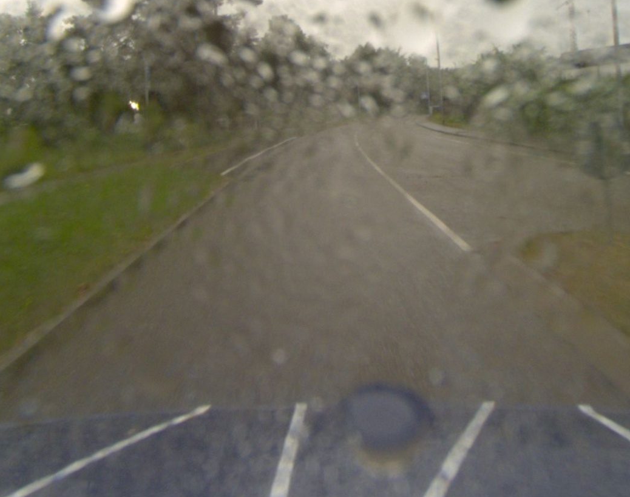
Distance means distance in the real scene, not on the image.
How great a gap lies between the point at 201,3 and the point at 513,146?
2294 cm

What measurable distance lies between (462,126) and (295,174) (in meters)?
26.4

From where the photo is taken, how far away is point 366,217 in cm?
923

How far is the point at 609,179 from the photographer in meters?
5.37

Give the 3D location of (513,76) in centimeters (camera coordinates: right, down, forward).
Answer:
(1349, -1165, 3617)

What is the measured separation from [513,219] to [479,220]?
55 centimetres

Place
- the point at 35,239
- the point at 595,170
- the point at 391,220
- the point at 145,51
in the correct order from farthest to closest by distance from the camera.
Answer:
the point at 145,51
the point at 391,220
the point at 35,239
the point at 595,170

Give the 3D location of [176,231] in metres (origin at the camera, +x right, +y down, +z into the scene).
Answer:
(-2.01, -0.27, 8.09)

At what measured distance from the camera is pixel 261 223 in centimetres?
880

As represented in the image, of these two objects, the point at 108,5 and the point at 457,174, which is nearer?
the point at 457,174

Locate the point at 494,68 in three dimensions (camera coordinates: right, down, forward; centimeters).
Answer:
(1228, -1223, 3636)

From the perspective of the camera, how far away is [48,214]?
334 inches

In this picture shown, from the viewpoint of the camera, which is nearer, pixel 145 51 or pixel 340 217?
pixel 340 217

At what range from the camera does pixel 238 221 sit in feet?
30.0

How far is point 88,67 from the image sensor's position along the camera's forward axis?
1049 inches

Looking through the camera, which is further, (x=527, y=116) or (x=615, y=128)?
(x=527, y=116)

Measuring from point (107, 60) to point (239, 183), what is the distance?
1695 centimetres

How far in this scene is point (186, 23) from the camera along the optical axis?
93.1 ft

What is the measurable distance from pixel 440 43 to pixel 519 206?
40.0 metres

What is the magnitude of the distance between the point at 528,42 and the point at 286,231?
33.7 m

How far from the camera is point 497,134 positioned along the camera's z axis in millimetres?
29805

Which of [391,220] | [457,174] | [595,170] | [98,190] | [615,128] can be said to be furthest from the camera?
[615,128]

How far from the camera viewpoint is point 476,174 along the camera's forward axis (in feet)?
48.2
